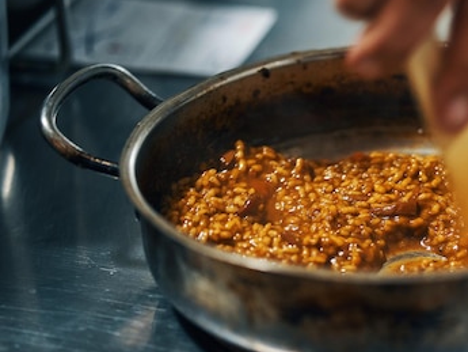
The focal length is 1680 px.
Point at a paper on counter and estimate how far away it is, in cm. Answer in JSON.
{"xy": [159, 34], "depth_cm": 118.0}
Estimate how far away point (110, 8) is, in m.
1.22
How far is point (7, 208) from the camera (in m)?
0.96
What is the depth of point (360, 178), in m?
0.94
